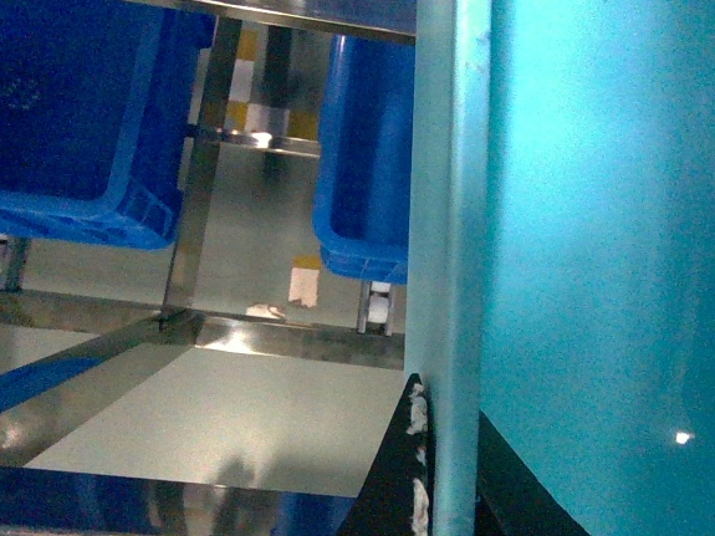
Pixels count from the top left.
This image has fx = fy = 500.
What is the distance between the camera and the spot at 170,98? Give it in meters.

about 0.497 m

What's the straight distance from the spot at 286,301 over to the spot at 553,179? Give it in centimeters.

about 65.8 cm

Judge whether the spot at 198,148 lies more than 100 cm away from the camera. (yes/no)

no

